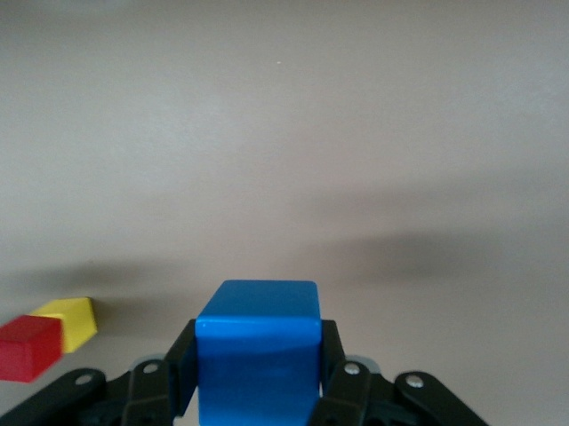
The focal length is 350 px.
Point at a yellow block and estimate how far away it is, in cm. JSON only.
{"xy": [76, 315], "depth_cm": 41.1}
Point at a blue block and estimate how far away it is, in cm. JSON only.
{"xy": [258, 327], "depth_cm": 13.4}
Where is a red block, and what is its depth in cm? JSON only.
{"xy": [30, 339], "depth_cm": 34.7}
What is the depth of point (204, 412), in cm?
13.6
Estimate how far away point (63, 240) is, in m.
0.427
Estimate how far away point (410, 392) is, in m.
0.102
